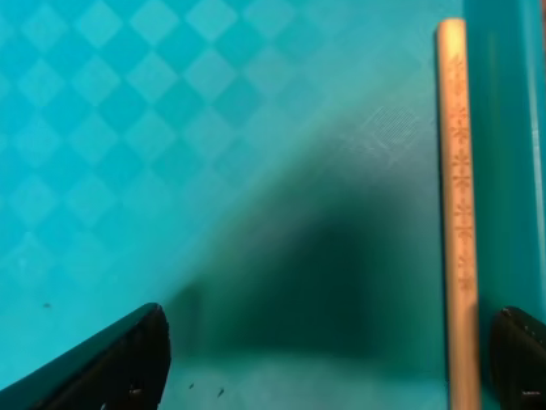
Q: What's the along-axis gap between the gripper tips and the wooden stick (mm)?
A: 33
Q: Please report the left/right offset of the wooden stick from the gripper. Measure in mm.
A: 33 to the right
